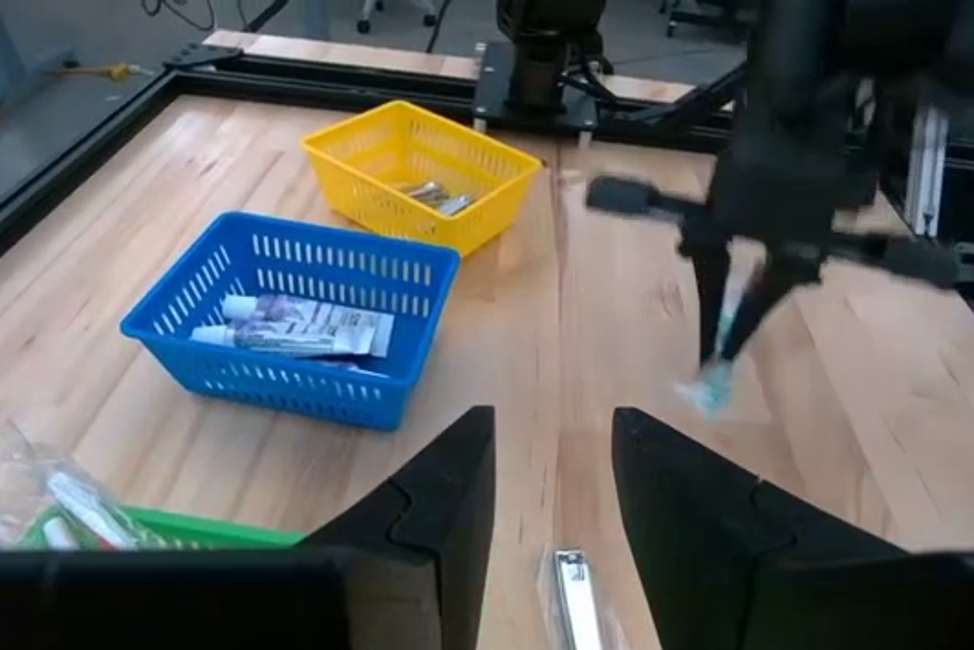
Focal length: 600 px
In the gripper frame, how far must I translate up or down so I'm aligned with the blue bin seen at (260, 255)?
The up/down move of the end effector in its own frame that lines it up with the blue bin seen at (260, 255) is 0.026 m down.

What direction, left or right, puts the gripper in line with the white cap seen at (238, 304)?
Left, I think.

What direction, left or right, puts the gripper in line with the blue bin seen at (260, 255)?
Left, I think.

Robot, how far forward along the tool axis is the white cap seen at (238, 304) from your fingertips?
The white cap seen at (238, 304) is 0.247 m ahead.

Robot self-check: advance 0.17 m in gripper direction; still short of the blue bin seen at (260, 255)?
Yes

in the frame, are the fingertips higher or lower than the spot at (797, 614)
The fingertips are higher in the frame.

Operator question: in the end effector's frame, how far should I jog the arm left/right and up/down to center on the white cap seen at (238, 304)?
To center the white cap seen at (238, 304) on the tool axis, the gripper moves 0.171 m left and 0.050 m down.

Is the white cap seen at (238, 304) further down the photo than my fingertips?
No.

